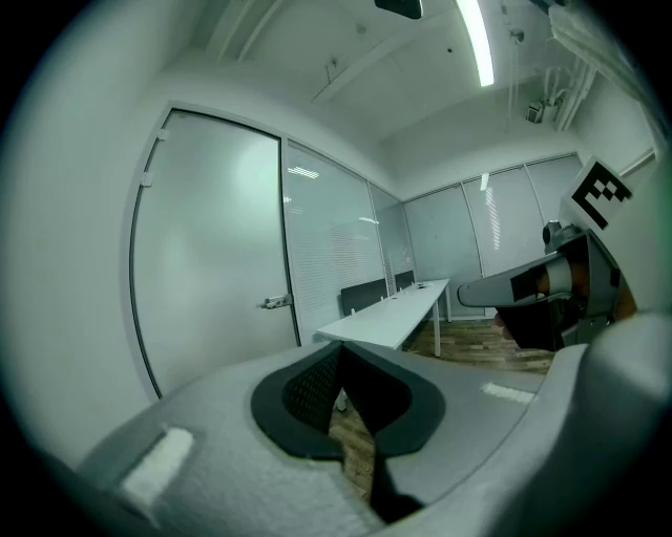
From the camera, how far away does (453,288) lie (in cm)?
216.9

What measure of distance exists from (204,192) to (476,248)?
302.9 centimetres

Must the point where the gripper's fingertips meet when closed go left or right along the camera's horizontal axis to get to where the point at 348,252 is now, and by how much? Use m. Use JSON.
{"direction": "right", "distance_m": 0.091}

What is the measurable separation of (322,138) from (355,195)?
28.80 inches

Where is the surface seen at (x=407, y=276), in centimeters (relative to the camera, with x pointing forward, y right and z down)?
(225.5, 106.0, 15.2)

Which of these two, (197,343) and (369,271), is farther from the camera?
(369,271)

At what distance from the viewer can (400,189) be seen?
2.704 metres

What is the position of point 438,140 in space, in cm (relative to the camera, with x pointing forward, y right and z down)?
(205.8, 177.8, -222.7)

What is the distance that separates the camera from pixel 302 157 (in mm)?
1210

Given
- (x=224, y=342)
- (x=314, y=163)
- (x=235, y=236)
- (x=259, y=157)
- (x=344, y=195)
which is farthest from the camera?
(x=344, y=195)

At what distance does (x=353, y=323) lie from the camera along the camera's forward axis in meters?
1.058

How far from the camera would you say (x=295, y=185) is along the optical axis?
1115 millimetres

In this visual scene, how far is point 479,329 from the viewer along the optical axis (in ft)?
5.481

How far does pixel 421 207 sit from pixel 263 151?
8.264 ft

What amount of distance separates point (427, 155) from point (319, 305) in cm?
305.1

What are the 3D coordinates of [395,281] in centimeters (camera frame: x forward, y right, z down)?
(193.4, 73.7, 19.5)

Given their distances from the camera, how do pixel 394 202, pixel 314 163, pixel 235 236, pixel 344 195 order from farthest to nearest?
pixel 394 202 → pixel 344 195 → pixel 314 163 → pixel 235 236

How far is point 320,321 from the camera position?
1.095 metres

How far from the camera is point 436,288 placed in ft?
5.485

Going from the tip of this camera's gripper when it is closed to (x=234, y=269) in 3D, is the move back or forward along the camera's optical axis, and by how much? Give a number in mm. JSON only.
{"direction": "forward", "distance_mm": 644}

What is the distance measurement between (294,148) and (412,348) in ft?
8.283

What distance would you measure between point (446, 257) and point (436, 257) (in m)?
0.170

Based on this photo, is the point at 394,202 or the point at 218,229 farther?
the point at 394,202

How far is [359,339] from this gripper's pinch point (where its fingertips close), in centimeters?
76.3

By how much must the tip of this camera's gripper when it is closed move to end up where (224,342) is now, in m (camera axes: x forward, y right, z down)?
(0.541, -0.573, 0.330)

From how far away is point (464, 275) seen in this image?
2.033 meters
